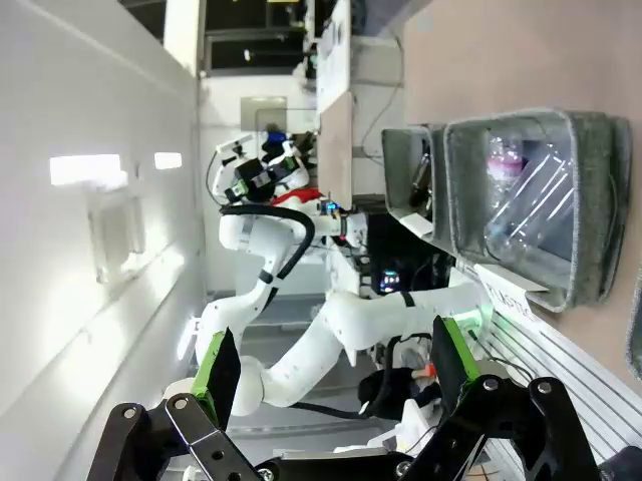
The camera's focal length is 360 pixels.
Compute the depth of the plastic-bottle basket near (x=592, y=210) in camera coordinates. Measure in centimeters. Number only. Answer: 29.8
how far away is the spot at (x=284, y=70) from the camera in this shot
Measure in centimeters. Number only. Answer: 516.4
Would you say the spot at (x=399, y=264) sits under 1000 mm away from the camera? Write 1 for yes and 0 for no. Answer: 0
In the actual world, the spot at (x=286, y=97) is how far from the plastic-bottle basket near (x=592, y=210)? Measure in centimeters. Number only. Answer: 551.5
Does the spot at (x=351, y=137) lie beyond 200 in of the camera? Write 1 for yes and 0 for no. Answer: 0
